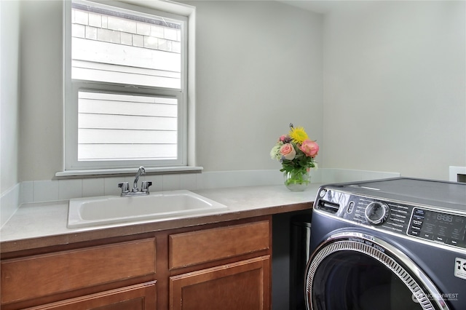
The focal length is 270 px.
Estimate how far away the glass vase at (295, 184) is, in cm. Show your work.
Edge pixels: (284, 181), (310, 181)
Physical size ≈ 17.3 cm
Size in the image = 310 - 284 = 26 px
Depth = focal length × physical size / size in the image = 270 × 17.3 / 26 = 179.7 cm
